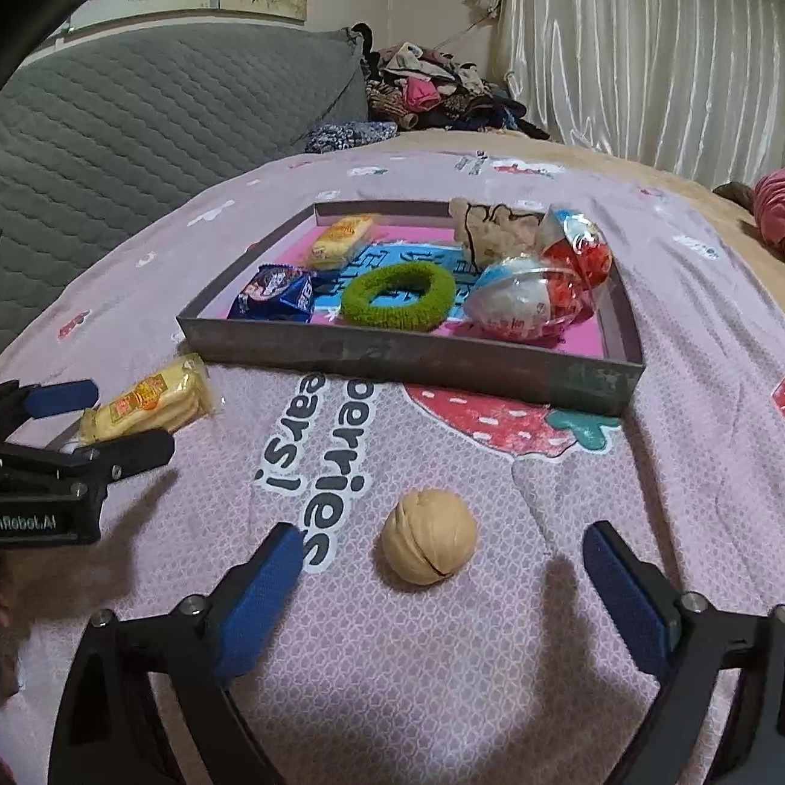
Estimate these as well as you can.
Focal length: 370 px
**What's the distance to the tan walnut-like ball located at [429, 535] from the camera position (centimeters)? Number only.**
11.4

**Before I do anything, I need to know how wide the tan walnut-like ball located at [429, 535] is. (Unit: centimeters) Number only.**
3.2

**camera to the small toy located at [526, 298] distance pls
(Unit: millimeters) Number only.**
189

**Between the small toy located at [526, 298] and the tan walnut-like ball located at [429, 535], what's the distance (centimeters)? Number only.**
13.6

